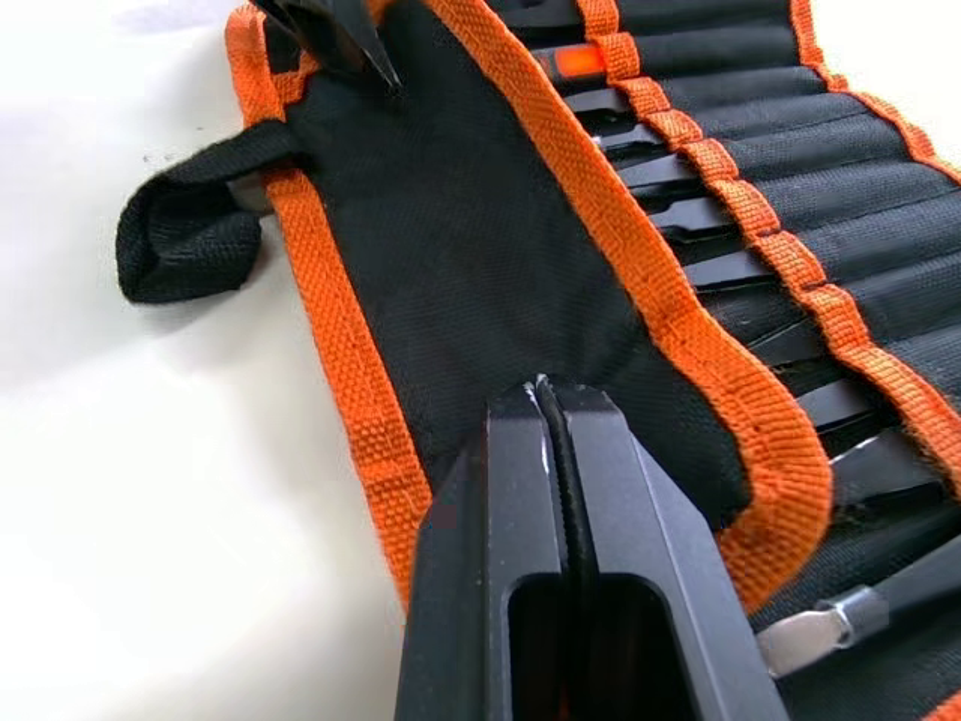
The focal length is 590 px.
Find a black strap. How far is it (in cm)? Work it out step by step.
Pixel: (179, 242)
Edge pixels: (182, 162), (242, 283)
Size in pixels = √((242 − 182)² + (283 − 162)²) = 135 px
Actual size ≈ 2.8 cm
Distance = focal length × actual size / size in pixels = 590 × 2.8 / 135 = 12.2 cm
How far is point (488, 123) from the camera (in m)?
0.13
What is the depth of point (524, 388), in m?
0.09
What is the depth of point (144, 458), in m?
0.10
